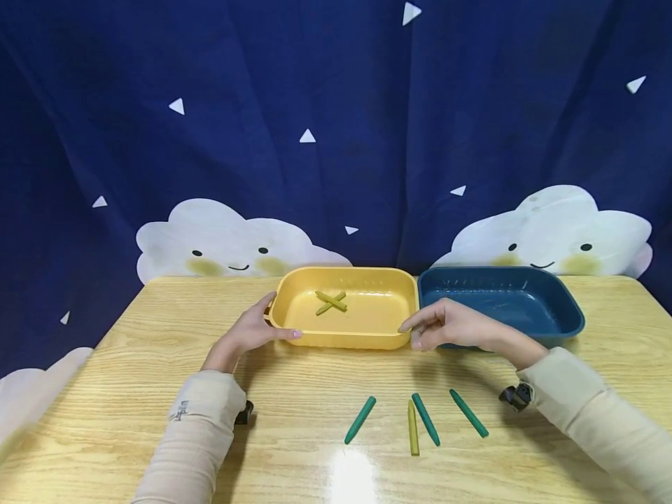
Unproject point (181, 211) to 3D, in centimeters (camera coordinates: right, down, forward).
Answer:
(-26.9, -7.8, 59.9)

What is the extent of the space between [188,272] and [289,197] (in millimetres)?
321

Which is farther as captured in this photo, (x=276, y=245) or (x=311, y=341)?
(x=276, y=245)

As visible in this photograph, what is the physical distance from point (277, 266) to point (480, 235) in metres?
0.402

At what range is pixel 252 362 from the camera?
1.807 feet

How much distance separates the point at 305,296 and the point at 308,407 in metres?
0.220

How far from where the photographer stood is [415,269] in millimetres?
655

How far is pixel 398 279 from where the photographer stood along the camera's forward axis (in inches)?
25.27

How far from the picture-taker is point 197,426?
14.33 inches

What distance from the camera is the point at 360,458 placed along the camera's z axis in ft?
1.376

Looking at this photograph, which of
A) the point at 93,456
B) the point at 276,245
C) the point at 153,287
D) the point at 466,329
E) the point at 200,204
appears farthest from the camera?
the point at 153,287

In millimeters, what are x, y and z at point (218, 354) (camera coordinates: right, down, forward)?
(-151, 147, 440)

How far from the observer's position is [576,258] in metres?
0.615

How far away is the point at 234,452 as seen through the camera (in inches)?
17.49

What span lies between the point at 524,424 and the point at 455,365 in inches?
4.57

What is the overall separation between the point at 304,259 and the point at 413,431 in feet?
1.247

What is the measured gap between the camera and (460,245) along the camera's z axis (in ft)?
2.006

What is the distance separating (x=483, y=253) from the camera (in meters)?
0.620

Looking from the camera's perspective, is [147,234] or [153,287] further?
[153,287]

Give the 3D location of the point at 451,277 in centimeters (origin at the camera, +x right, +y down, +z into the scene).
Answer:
(21.4, 5.3, 61.4)

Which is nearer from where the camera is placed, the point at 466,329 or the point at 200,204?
the point at 466,329

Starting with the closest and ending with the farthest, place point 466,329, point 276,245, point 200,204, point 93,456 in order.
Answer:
point 466,329, point 93,456, point 200,204, point 276,245

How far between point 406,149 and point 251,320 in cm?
35.3
